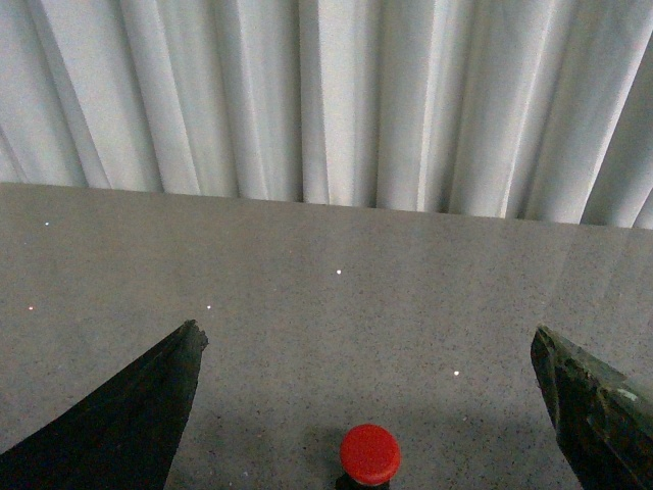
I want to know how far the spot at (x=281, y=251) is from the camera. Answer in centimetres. Roughly 59.9 centimetres from the viewpoint.
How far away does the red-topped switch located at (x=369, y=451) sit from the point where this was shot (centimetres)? The camera is 23.0 centimetres from the red-topped switch located at (x=369, y=451).
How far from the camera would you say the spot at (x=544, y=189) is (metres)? The camera is 0.661 metres from the spot at (x=544, y=189).
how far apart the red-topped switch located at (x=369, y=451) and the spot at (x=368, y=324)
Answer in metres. Straight line: 0.233 metres.
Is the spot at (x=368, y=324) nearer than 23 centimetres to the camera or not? No.
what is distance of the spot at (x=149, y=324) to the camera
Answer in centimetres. It's about 46.5 centimetres away.
